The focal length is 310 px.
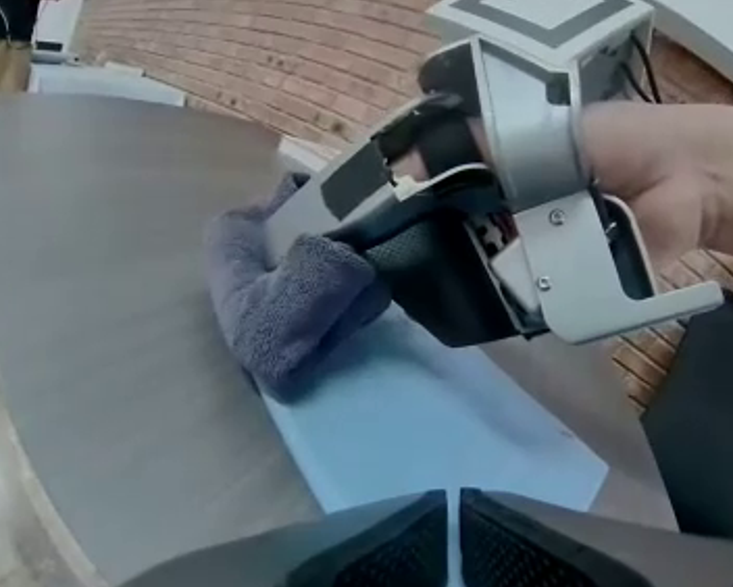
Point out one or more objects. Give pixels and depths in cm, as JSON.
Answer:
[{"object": "blue cover", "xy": [402, 419], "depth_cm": 14.2}, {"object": "cloth", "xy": [286, 298], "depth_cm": 13.7}]

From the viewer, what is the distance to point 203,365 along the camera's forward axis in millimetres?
139

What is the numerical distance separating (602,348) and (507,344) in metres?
0.313

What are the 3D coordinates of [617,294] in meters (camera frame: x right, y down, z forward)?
(0.089, -0.002, 0.091)

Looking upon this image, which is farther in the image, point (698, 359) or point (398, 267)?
point (698, 359)

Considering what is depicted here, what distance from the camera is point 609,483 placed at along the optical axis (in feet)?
0.478

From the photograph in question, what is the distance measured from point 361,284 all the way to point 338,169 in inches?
2.00

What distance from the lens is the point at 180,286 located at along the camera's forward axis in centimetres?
17.9

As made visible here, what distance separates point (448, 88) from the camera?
0.400ft

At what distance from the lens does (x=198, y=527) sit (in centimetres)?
8.1

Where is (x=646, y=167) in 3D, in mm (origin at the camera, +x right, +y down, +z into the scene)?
(107, -56, 92)

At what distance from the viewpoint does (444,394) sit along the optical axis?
6.62 inches

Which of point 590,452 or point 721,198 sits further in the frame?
point 590,452

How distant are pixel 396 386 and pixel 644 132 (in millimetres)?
167

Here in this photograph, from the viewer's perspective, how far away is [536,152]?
3.88 inches

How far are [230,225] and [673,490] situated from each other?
0.748 meters

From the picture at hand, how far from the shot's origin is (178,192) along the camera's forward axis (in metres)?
0.293

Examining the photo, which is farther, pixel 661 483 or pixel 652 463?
pixel 652 463
